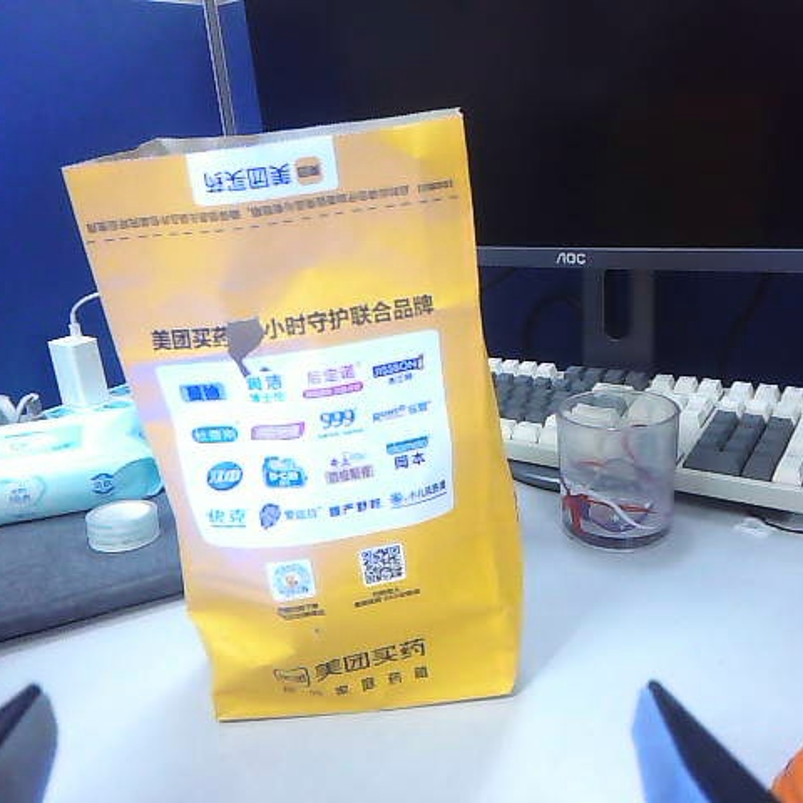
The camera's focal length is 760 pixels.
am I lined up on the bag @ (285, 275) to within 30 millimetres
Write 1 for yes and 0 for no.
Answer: 0
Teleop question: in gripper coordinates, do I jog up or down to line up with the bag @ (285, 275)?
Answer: In gripper coordinates, pointing straight at the bag @ (285, 275) requires the gripper to move down.
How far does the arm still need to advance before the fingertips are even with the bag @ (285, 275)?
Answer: In the gripper's forward direction, the gap from the tips to the bag @ (285, 275) measures 212 millimetres.
